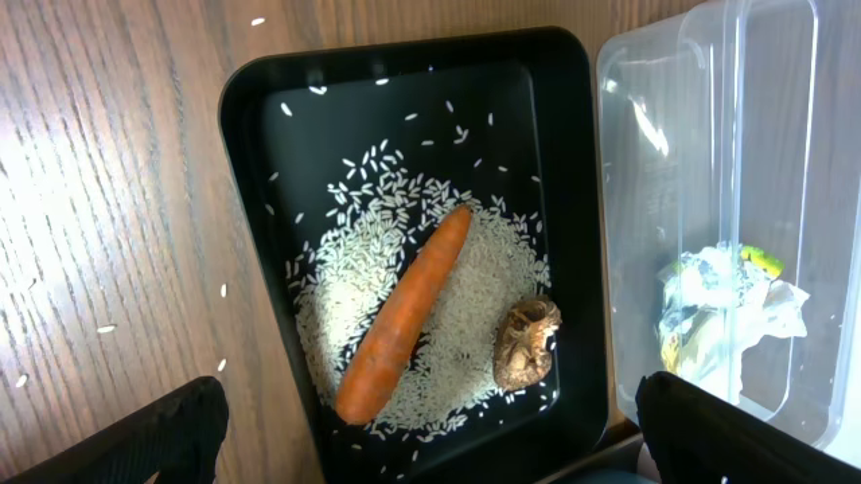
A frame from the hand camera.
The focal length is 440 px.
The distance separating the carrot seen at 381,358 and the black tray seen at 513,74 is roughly 17.9 cm.
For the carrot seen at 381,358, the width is 2.4 cm.
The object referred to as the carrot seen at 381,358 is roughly 13.1 cm long.
